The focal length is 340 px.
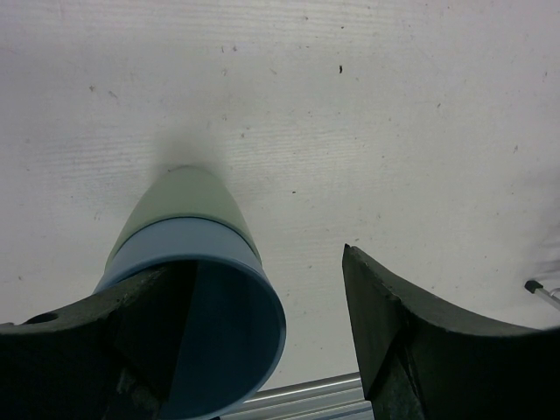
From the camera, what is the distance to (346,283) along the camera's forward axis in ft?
0.478

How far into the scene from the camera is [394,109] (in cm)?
27.2

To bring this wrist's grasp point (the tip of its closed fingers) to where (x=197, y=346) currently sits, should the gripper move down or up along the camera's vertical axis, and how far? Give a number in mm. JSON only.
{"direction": "down", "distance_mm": 41}

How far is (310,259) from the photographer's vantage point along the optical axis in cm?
31.8

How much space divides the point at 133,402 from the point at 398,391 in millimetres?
67

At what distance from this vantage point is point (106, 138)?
0.762 feet

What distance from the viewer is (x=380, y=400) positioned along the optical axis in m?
0.097

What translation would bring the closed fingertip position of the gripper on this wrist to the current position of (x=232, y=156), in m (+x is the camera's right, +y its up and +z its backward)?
(-0.032, 0.067, -0.110)

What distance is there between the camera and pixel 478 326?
2.57 inches

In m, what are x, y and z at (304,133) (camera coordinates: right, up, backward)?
(0.014, 0.061, -0.264)

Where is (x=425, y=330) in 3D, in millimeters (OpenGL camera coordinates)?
(27, -23, -66)

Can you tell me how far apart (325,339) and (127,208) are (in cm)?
24.4

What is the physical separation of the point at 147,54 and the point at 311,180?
0.149 meters

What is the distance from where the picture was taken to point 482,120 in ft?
0.970

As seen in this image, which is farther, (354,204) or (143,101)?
(354,204)

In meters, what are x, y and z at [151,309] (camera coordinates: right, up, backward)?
(-0.039, -0.028, -0.100)

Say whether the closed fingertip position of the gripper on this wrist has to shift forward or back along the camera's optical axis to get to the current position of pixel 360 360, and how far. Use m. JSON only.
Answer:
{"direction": "back", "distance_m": 0.029}

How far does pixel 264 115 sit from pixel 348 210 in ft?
0.370

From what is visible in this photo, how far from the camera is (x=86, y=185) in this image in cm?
24.2

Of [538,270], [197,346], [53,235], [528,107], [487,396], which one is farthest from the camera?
[538,270]

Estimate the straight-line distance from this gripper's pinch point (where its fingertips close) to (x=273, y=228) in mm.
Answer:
147

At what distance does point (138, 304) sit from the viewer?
9.1cm

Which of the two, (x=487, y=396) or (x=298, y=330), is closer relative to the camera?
(x=487, y=396)

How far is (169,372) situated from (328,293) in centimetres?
24.2

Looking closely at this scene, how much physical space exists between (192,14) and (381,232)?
235 mm

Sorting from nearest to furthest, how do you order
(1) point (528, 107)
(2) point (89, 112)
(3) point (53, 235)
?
(2) point (89, 112)
(3) point (53, 235)
(1) point (528, 107)

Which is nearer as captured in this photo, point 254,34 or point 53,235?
point 254,34
